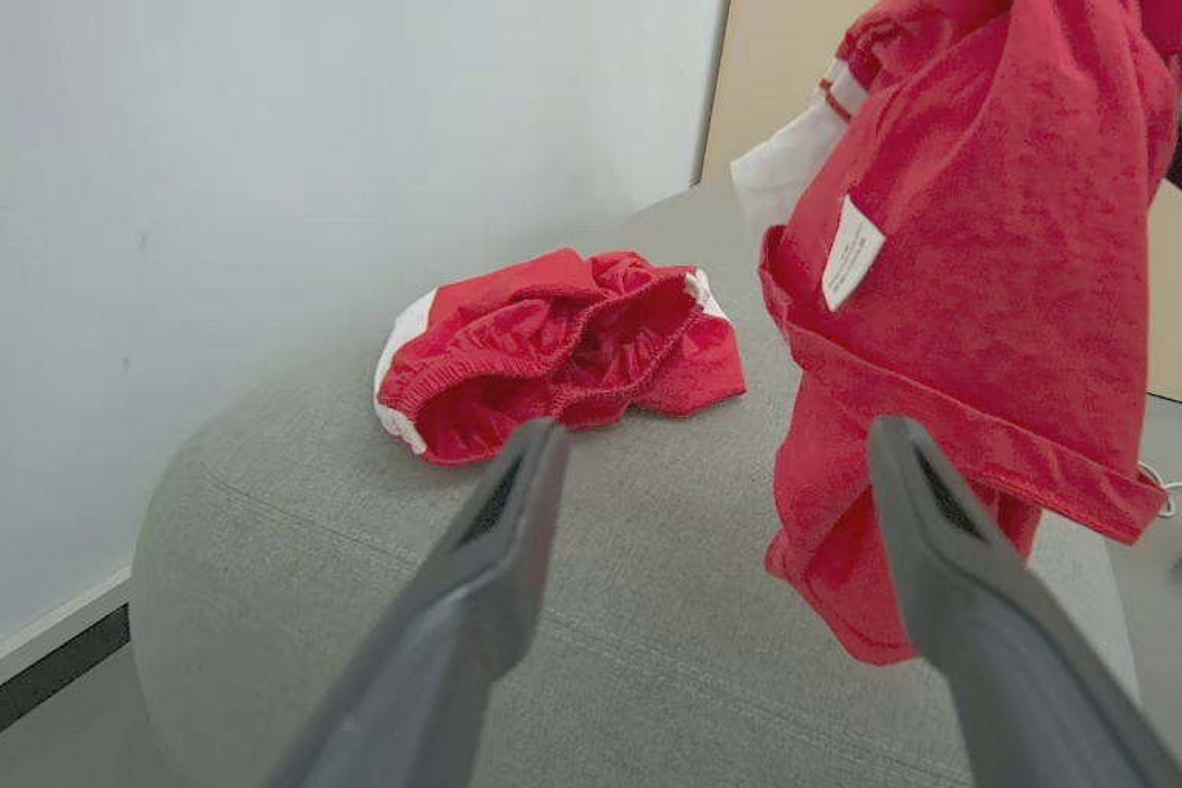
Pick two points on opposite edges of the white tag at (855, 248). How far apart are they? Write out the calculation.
Real size ≈ 2.4 cm
Edge pixels: (841, 304), (864, 216)
Apparent size = √((864 − 841)² + (304 − 216)²) = 91 px
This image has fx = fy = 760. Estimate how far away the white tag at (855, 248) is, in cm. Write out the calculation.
Depth = focal length × real size ÷ apparent size = 760 × 2.4 ÷ 91 = 20.0 cm
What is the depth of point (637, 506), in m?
0.39
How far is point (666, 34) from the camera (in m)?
1.31
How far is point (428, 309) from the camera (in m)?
0.47
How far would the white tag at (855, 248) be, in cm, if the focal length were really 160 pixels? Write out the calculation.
Depth = focal length × real size ÷ apparent size = 160 × 2.4 ÷ 91 = 4.2 cm
